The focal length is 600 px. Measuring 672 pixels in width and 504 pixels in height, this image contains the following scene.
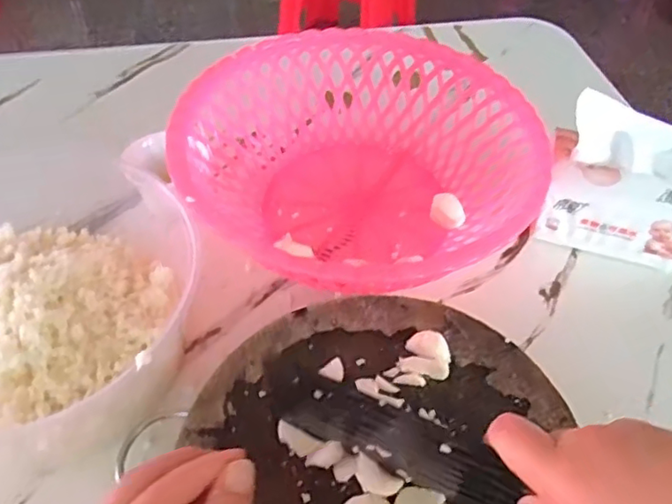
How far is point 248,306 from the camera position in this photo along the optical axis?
49.7 centimetres

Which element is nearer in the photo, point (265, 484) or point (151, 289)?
point (265, 484)

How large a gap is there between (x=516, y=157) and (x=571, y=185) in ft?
0.17

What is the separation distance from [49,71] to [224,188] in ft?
1.02

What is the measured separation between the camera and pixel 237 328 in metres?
0.48

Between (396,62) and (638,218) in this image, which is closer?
(638,218)

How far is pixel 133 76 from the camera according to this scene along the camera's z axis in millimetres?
703

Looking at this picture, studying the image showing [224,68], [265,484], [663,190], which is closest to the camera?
[265,484]

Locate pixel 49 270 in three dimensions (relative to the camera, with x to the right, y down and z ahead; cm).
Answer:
(-19.2, 1.2, 41.9)

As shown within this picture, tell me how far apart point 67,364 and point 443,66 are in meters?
0.41

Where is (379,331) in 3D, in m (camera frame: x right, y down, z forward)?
(0.032, 0.058, 0.435)

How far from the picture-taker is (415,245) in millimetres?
524

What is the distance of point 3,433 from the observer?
1.227 feet

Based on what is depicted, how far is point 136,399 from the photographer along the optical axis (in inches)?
16.28

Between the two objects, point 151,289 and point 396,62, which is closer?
point 151,289

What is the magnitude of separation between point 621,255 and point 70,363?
0.45 meters

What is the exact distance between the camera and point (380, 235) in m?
0.53

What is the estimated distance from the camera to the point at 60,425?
0.38 m

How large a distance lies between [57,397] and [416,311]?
0.24 metres

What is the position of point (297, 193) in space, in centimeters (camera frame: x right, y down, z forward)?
(-3.6, -5.6, 56.8)

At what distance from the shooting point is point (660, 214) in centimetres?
48.3

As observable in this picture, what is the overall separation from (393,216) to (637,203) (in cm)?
21.0

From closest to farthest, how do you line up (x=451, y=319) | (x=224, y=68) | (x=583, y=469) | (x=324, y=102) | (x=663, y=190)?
(x=583, y=469) → (x=451, y=319) → (x=663, y=190) → (x=224, y=68) → (x=324, y=102)
